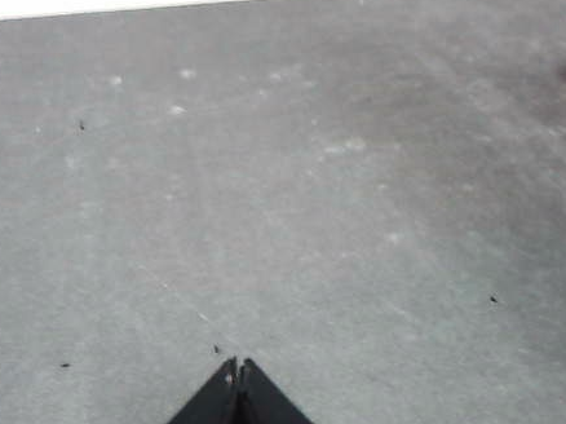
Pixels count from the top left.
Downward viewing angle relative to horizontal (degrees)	36 deg
